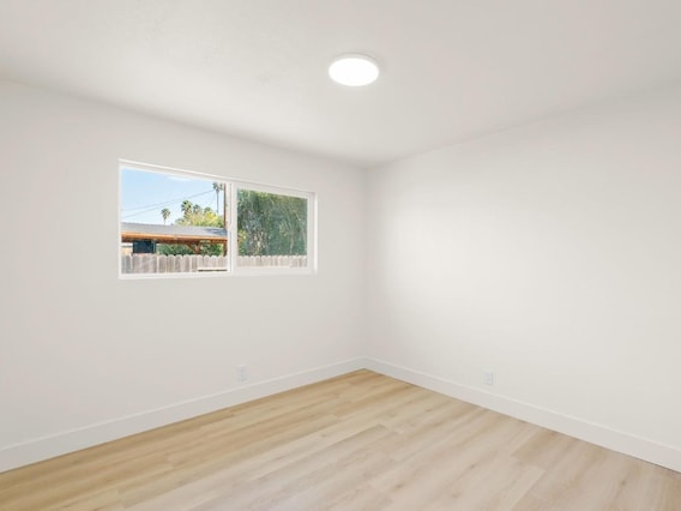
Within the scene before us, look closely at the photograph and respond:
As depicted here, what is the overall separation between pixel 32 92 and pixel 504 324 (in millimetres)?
3947

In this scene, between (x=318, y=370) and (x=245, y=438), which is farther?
(x=318, y=370)

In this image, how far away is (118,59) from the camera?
2.14m

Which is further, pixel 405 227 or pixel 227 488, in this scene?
pixel 405 227

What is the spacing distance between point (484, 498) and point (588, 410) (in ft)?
4.04

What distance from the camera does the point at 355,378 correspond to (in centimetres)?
416

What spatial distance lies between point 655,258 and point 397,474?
2.23 m

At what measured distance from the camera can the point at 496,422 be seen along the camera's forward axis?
2.99m

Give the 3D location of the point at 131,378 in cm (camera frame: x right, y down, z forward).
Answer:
(-160, 95, 288)

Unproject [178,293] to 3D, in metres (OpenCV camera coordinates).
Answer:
(-1.36, 0.32, 3.13)

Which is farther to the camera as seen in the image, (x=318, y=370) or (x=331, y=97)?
(x=318, y=370)

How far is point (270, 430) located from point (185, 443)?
2.02ft

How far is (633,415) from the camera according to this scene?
8.01 feet

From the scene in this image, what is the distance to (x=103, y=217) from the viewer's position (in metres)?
2.77

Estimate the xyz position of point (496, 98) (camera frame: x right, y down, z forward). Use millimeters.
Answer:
(1123, -1119, 2560)

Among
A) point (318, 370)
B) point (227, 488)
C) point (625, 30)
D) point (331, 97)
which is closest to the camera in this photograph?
point (625, 30)

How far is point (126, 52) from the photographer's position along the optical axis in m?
2.06

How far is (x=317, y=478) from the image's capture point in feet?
7.45

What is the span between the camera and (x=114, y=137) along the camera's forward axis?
2808 millimetres

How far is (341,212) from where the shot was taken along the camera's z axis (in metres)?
4.33

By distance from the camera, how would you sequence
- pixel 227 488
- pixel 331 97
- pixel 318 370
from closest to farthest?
pixel 227 488 < pixel 331 97 < pixel 318 370

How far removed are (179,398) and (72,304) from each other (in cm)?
112

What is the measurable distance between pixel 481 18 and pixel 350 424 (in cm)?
290
